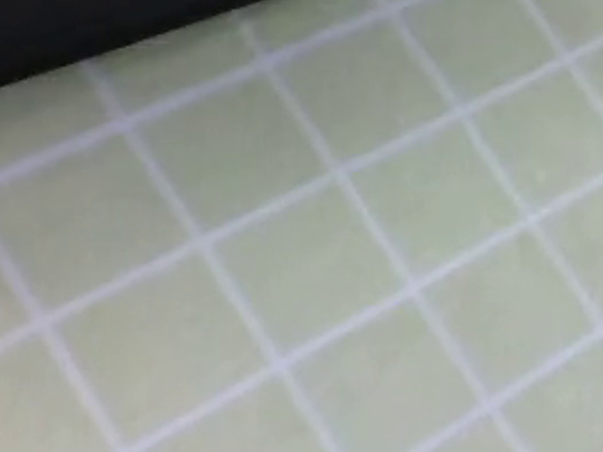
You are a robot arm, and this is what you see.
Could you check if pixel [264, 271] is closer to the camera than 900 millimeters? Yes
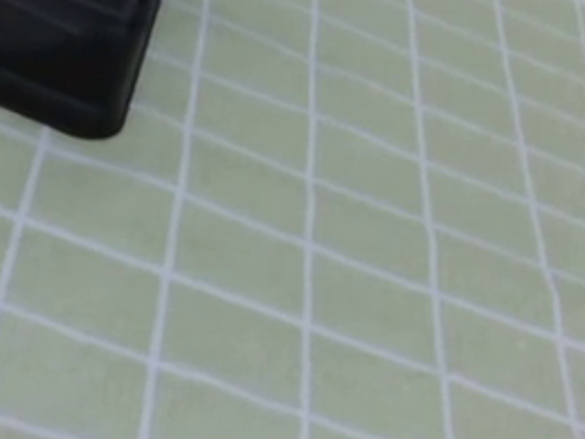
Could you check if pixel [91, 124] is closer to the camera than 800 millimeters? Yes
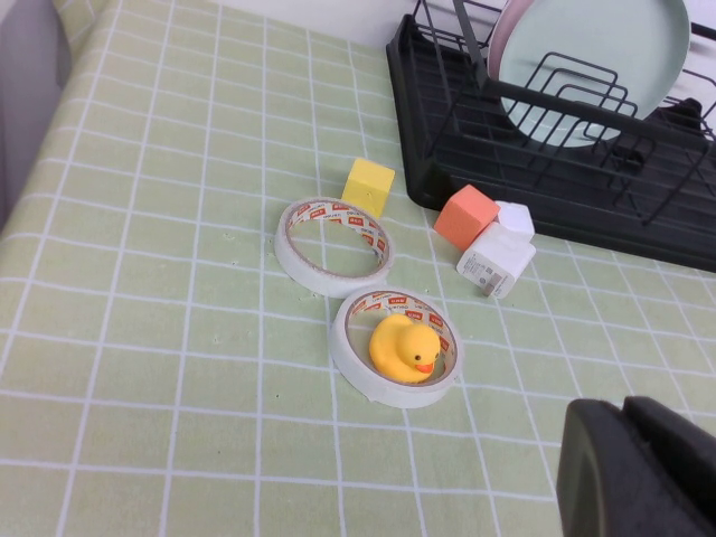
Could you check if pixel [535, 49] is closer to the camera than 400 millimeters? No
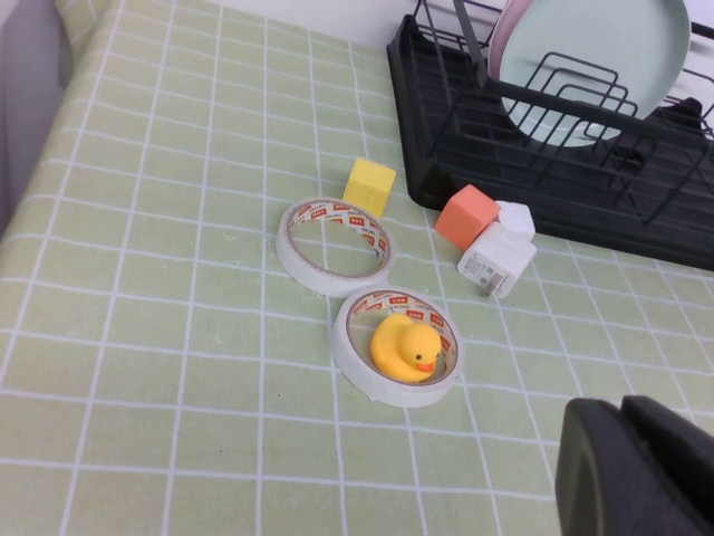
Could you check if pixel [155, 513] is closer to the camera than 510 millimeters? Yes
